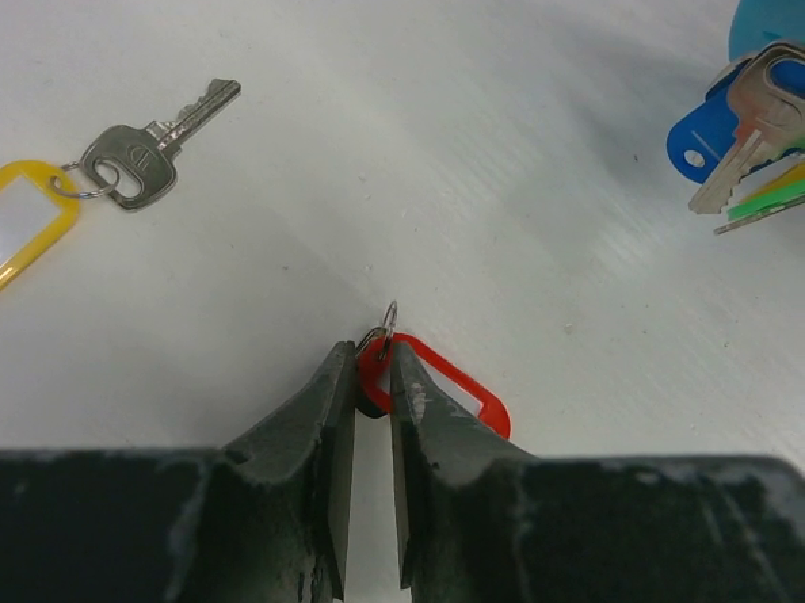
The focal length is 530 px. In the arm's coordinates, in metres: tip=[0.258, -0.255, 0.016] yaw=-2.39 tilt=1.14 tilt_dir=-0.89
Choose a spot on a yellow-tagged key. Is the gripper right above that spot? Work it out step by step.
Yellow-tagged key: pixel (14, 214)
Spot straight below the gripper: (369, 354)
Error right in the image ≈ -0.097 m
Error up in the image ≈ 0.036 m
Image right, in the arm's axes = (cos(yaw), sin(yaw)) = (cos(-2.39), sin(-2.39)) = (-0.731, -0.683)
Image up, in the arm's axes = (-sin(yaw), cos(yaw)) = (0.683, -0.731)
Move = error right × image right + error up × image up = -0.097 × (-0.731, -0.683) + 0.036 × (0.683, -0.731) = (0.095, 0.040) m
Target = tip + move = (0.258, -0.255) + (0.095, 0.040) = (0.353, -0.215) m
Length of the move = √(0.095² + 0.040²) = 0.103 m
Lined up (within 0.02 m)? 0.103 ≥ 0.02, so no
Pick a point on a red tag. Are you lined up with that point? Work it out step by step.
Red tag: pixel (499, 418)
Spot straight below the gripper: (369, 354)
Error right in the image ≈ 0.040 m
Error up in the image ≈ -0.018 m
Image right, in the arm's axes = (cos(yaw), sin(yaw)) = (cos(-2.39), sin(-2.39)) = (-0.731, -0.683)
Image up, in the arm's axes = (-sin(yaw), cos(yaw)) = (0.683, -0.731)
Move = error right × image right + error up × image up = 0.040 × (-0.731, -0.683) + (-0.018) × (0.683, -0.731) = (-0.042, -0.014) m
Target = tip + move = (0.258, -0.255) + (-0.042, -0.014) = (0.216, -0.269) m
Length of the move = √((-0.042)² + (-0.014)²) = 0.044 m
Lined up (within 0.02 m)? 0.044 ≥ 0.02, so no
